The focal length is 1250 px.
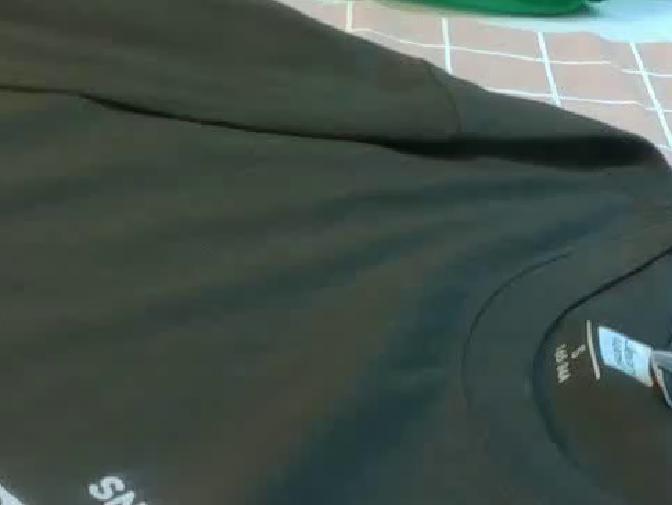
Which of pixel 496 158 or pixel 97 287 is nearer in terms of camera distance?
pixel 97 287

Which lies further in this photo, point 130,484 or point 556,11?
point 556,11

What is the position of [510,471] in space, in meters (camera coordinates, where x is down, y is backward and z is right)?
(0.062, -0.350, 0.049)

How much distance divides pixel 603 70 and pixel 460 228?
187 mm

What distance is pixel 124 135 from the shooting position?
1.612 ft

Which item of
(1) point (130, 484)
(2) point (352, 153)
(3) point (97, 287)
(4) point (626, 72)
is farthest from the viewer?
(4) point (626, 72)

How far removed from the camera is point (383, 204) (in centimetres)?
46.8

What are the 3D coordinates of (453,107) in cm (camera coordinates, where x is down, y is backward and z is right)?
(-6.0, -52.1, 4.9)

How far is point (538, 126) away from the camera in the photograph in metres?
0.512

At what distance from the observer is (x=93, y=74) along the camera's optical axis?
20.77 inches

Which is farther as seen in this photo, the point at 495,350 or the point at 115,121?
the point at 115,121

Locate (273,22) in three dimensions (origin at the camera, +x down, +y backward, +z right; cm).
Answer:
(-10.1, -56.5, -2.7)

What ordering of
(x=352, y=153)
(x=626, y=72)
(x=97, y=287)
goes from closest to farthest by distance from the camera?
(x=97, y=287) < (x=352, y=153) < (x=626, y=72)

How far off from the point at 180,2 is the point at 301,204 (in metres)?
0.152

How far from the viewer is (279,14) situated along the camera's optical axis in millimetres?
568

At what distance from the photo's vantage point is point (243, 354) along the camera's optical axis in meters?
0.383

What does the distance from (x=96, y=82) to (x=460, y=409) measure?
0.234 meters

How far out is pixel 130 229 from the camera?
43.6 centimetres

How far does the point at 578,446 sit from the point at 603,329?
56 mm

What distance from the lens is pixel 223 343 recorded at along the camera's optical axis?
387mm

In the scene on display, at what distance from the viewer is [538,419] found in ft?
1.211

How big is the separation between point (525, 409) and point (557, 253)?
9.3 cm

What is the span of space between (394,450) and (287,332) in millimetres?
61
